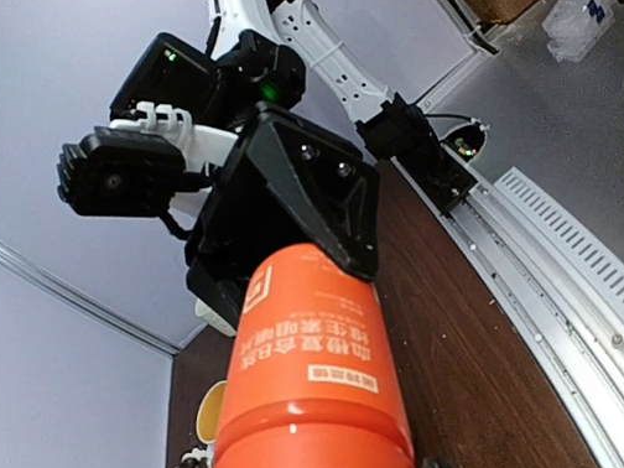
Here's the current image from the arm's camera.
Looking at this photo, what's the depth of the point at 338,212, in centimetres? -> 16.2 cm.
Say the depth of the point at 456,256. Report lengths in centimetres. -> 50.8 cm.
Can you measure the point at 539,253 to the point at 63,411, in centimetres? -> 86.2 cm.
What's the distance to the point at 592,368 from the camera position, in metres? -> 0.305 m.
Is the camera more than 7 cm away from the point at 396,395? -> Yes.
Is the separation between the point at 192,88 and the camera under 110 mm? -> No.
